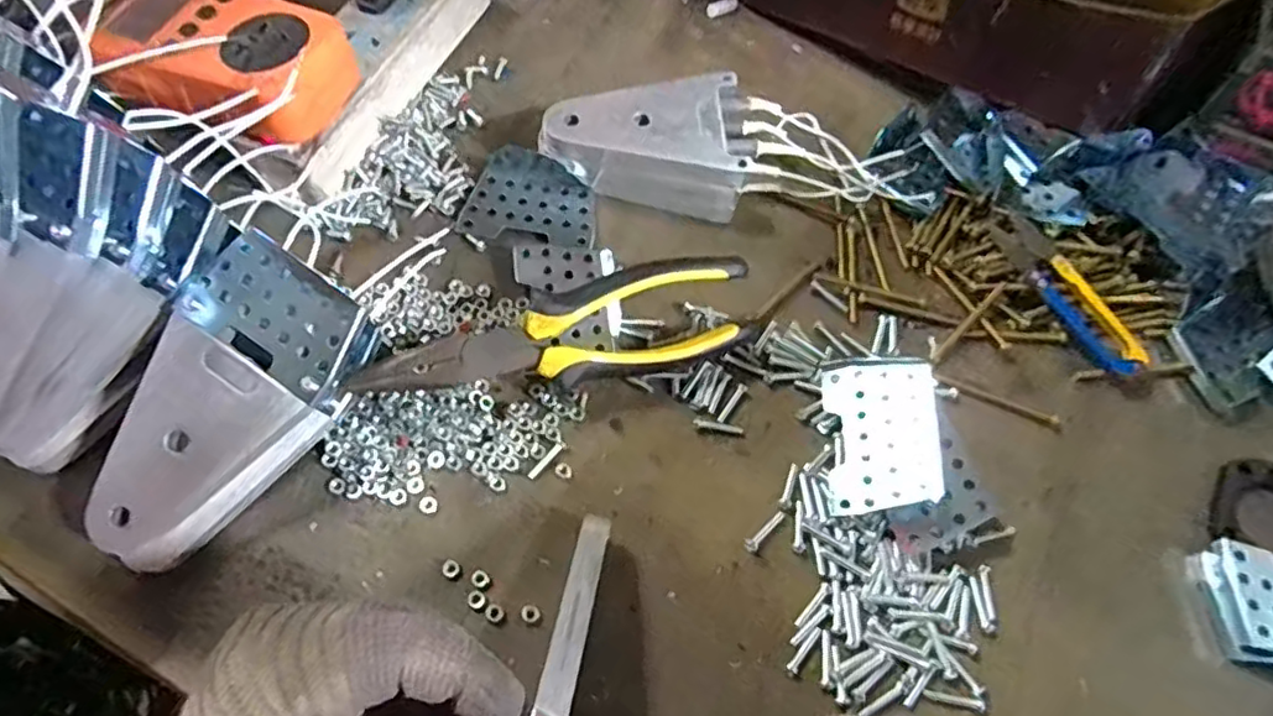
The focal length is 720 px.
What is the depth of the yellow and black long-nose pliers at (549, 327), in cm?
32.9
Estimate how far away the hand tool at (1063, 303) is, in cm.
35.6
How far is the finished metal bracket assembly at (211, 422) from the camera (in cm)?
30.1
